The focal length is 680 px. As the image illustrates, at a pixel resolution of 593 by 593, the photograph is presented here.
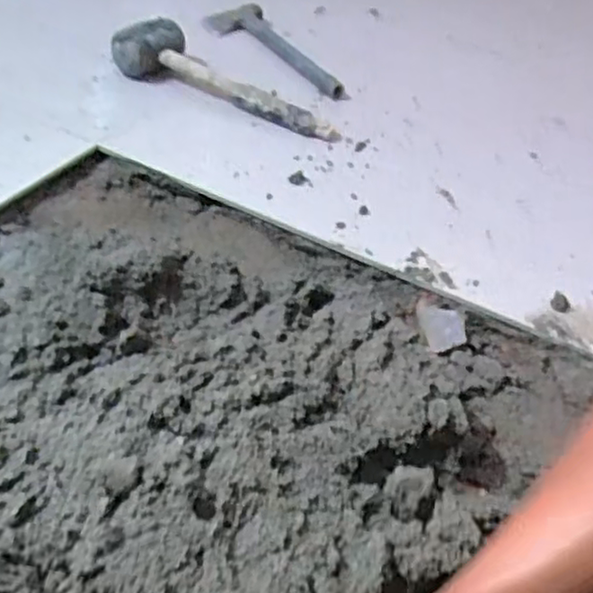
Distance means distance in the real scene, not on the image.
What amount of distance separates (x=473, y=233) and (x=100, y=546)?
475mm

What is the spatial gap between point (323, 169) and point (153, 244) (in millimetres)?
227

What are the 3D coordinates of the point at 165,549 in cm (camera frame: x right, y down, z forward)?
(-7.7, 14.9, 40.5)

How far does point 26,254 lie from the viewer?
619mm

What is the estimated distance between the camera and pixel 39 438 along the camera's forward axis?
49.3 centimetres

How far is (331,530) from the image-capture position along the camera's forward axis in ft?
1.428

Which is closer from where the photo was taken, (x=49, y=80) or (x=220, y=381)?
(x=220, y=381)

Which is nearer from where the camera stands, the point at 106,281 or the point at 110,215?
the point at 106,281

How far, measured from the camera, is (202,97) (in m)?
0.849

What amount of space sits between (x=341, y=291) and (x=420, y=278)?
0.299 feet

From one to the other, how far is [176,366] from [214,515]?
0.443 ft

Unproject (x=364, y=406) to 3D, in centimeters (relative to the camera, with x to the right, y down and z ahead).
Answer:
(5.0, 8.1, 50.2)

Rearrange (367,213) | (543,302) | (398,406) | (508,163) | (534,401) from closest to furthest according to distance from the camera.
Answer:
(398,406), (534,401), (543,302), (367,213), (508,163)

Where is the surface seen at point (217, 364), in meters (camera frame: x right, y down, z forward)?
(-0.062, 0.054, 0.538)

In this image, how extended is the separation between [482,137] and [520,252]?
0.766 ft

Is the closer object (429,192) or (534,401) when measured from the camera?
(534,401)

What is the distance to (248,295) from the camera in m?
0.622

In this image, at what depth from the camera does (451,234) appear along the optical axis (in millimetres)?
693

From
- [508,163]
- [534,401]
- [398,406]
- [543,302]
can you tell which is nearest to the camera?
[398,406]

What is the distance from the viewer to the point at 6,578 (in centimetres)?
38.6

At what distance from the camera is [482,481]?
1.729 ft

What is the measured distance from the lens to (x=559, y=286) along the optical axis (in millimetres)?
652

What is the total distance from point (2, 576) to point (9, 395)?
17.1 cm
